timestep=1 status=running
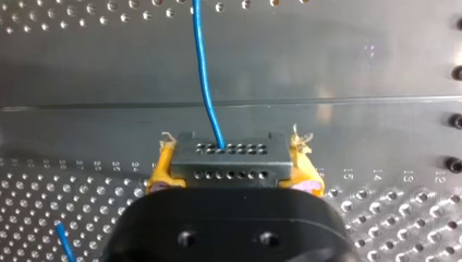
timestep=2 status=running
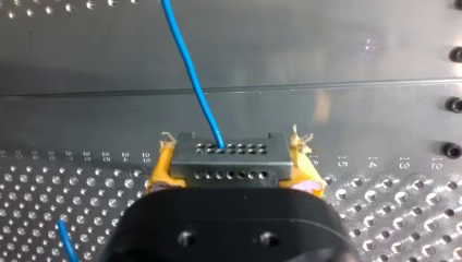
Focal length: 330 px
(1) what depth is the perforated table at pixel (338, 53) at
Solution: 22.1 cm.
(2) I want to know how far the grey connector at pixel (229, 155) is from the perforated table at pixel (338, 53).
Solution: Roughly 13.9 cm in a straight line.
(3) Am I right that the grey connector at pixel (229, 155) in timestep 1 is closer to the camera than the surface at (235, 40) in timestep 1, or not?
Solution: Yes
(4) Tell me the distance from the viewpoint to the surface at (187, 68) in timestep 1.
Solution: About 26.2 cm from the camera.
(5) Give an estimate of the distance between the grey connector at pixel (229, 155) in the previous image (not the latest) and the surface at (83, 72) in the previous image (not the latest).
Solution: Close to 22.5 cm.
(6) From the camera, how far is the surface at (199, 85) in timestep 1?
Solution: 26.2 cm from the camera.
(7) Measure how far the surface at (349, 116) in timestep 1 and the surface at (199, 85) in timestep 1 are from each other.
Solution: Best guess: 11.7 cm.
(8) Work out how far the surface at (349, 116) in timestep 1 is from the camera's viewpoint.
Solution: About 23.4 cm from the camera.
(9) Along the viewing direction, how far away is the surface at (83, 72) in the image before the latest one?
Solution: 29.1 cm, roughly.
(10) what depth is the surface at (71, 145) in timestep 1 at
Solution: Estimated at 31.5 cm.
